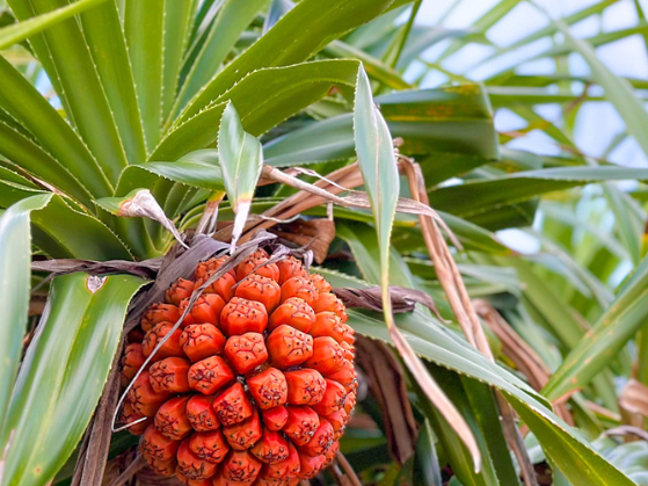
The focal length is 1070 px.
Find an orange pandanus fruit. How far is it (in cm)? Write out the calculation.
Location: (242, 378)
Edge pixels: (179, 476), (308, 273)
Span in the image = sqrt((308 - 179)^2 + (476 - 273)^2) = 241 px
True span ≈ 19.0 cm
Distance = focal length * true span / span in the image = 1070 * 19.0 / 241 = 84.4 cm
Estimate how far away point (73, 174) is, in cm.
96.3
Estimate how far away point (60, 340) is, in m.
0.750
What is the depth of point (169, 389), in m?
0.827
